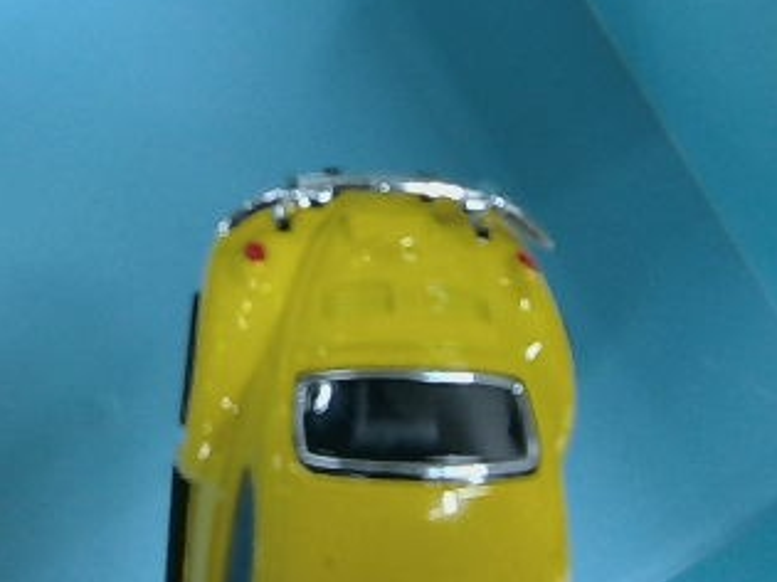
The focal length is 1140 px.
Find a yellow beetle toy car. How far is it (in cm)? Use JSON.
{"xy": [371, 573], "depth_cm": 10.3}
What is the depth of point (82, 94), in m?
0.262
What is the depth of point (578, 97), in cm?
26.7
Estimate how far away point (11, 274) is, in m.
0.262
